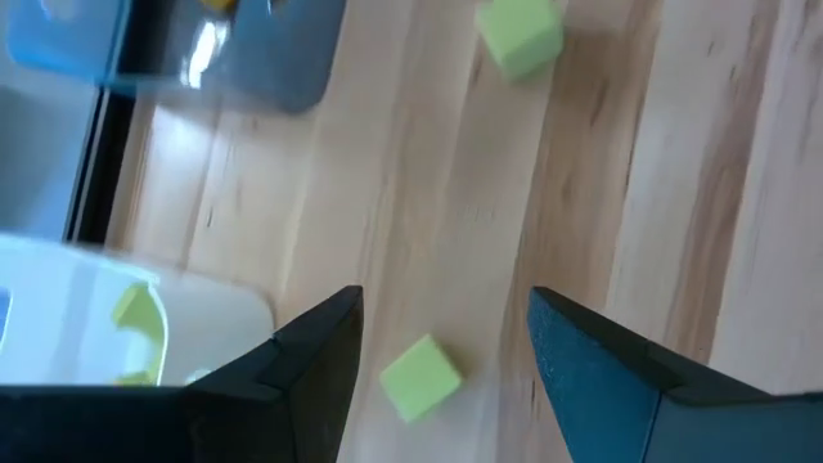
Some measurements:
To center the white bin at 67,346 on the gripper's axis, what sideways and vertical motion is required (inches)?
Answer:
left 11.0; down 5.3
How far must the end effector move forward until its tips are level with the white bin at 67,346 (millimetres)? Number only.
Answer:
173
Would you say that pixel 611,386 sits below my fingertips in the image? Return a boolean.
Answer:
true
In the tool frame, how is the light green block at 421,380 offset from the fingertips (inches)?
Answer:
left 0.3; down 3.2; forward 2.9
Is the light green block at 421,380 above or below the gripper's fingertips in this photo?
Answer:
below
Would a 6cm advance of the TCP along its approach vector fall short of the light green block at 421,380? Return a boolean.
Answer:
true
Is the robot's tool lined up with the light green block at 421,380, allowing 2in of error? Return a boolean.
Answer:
false
